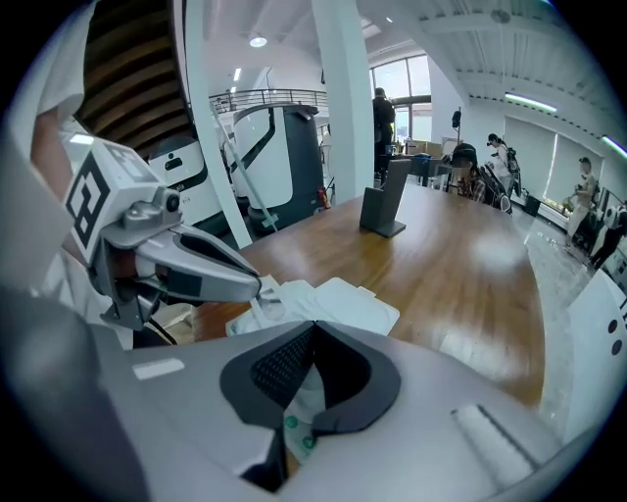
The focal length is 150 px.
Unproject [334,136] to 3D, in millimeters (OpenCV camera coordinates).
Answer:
(137, -793, 897)

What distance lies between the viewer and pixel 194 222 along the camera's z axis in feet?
3.924

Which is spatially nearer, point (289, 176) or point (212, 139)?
point (212, 139)

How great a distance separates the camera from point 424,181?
0.994 metres

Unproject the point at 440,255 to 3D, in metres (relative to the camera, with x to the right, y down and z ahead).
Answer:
(0.249, 0.013, 0.243)

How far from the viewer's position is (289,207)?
124.5 centimetres

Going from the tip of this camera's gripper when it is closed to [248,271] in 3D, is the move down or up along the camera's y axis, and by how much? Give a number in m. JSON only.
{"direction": "up", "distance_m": 0.031}

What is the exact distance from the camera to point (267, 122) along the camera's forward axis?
86.7 centimetres

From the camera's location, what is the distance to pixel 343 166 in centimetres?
96.8

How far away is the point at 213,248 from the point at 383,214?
323 millimetres

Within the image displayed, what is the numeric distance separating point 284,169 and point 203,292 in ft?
3.949

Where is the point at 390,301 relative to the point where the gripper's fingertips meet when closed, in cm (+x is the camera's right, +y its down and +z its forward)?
(11.2, 2.1, 8.2)

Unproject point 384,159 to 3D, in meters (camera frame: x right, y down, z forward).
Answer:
(0.666, -0.861, 1.222)

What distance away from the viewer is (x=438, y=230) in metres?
0.310

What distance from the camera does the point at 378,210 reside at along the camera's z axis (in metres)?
0.304

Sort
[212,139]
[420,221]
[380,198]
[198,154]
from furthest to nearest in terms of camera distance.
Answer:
[198,154]
[212,139]
[420,221]
[380,198]

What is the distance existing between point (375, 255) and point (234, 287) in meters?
0.243

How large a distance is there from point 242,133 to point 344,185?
2.874 feet

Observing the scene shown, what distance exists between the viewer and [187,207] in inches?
43.72

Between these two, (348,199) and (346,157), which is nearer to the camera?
(346,157)

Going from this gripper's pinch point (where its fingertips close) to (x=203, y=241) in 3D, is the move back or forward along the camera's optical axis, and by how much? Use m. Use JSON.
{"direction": "forward", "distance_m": 0.031}

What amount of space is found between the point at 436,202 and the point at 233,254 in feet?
2.164

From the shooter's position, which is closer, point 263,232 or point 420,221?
point 420,221

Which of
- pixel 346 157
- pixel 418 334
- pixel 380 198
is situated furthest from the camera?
pixel 346 157

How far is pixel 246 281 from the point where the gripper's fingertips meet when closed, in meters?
0.058

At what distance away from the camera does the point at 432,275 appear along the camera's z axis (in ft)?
0.690

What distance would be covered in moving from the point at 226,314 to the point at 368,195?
14.07 inches
